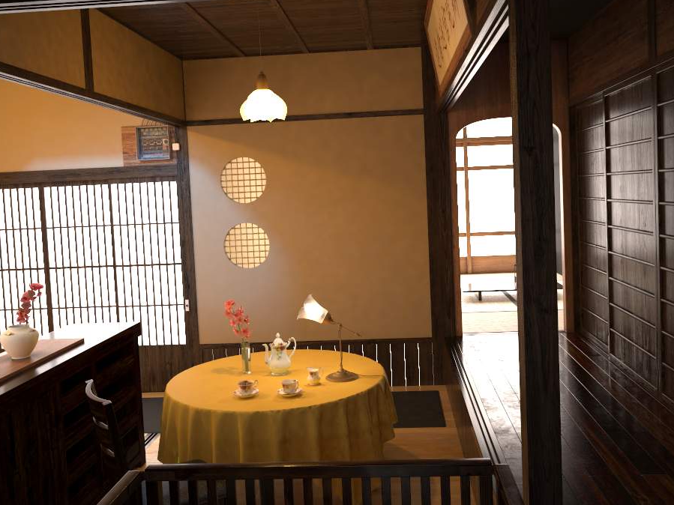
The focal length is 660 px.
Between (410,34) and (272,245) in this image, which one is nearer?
(410,34)

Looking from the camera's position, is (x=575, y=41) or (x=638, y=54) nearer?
(x=638, y=54)

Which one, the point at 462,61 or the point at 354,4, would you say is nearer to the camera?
the point at 462,61

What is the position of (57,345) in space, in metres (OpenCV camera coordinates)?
(-1.60, 0.53, 3.86)

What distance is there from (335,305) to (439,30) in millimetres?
2789

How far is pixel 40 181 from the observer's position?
6.19 metres

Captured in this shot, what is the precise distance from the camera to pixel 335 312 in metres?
6.07

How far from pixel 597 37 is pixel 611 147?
0.87 m

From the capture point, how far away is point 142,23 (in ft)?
15.4

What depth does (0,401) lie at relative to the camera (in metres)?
2.98

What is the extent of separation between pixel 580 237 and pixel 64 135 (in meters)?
4.74

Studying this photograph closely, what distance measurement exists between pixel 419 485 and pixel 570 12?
345cm

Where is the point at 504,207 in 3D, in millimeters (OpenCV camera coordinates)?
(3588, -957, 14146)

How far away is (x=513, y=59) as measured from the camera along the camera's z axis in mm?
2022

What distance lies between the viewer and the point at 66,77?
12.7 feet

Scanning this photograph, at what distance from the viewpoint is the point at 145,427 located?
210 inches

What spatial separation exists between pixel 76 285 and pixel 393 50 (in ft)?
16.3

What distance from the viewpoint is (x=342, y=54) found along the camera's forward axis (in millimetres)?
5842

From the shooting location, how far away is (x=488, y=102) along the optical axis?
5.77m

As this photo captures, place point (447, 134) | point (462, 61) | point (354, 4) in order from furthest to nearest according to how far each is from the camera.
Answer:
point (447, 134) > point (354, 4) > point (462, 61)

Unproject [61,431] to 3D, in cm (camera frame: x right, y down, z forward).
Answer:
(-143, 92, 352)

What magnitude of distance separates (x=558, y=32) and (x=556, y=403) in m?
4.19

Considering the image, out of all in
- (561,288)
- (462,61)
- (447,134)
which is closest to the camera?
(462,61)
